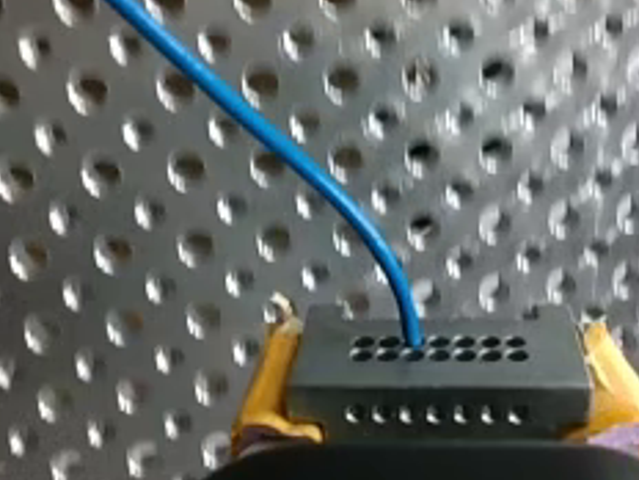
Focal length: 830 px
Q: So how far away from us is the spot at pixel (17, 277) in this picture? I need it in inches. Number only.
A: 8.7
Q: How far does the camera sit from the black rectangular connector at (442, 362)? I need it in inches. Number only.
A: 4.6
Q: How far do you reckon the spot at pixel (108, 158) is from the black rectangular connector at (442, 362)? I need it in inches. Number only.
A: 4.9
